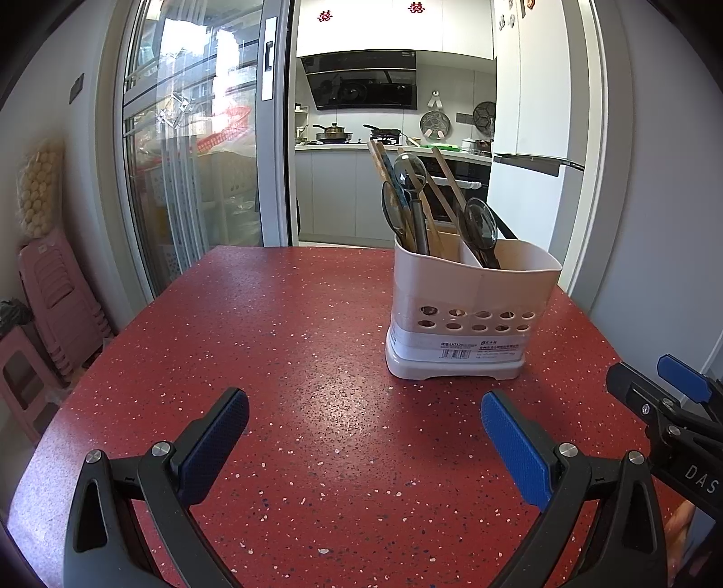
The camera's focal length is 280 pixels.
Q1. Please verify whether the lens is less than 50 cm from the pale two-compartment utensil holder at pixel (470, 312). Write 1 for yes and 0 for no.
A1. 1

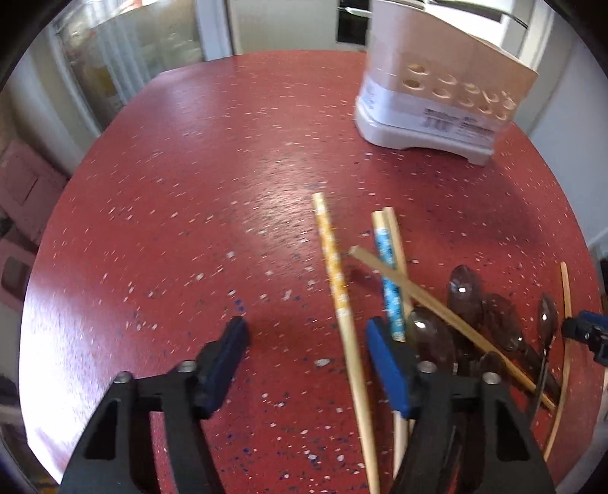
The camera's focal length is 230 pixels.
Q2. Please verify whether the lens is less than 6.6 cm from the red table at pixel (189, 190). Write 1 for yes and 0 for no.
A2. 0

